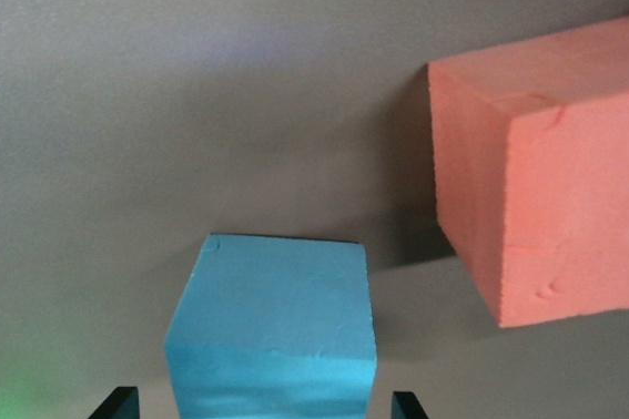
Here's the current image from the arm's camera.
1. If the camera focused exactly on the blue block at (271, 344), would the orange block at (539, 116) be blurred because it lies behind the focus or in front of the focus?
In front of the focus
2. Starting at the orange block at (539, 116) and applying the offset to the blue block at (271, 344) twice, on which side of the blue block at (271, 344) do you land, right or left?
Left
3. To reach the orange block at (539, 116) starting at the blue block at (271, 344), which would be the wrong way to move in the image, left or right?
Left
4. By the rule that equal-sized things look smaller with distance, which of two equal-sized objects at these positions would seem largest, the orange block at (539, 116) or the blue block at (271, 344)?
The orange block
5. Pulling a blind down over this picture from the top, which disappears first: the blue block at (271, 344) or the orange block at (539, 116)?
The orange block
